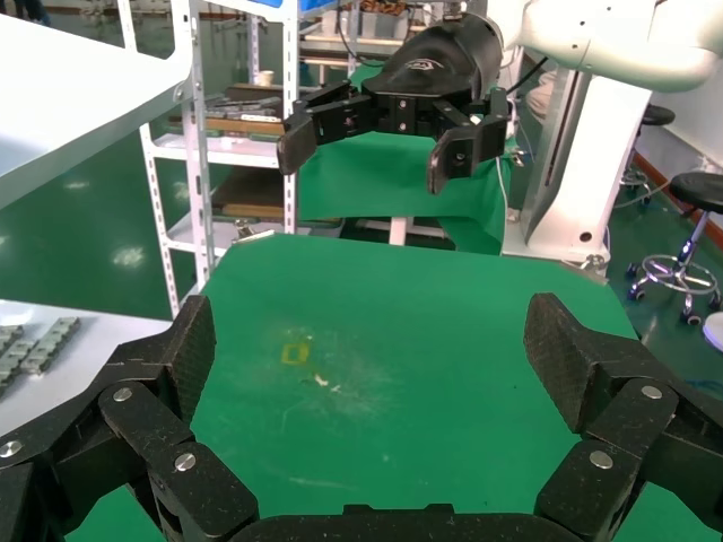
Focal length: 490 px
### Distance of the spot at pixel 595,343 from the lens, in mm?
129

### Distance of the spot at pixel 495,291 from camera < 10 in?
No.

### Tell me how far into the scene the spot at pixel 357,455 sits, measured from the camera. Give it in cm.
46.4

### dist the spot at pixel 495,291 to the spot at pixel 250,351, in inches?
14.1

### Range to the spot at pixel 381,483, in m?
0.441

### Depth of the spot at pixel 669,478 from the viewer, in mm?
105

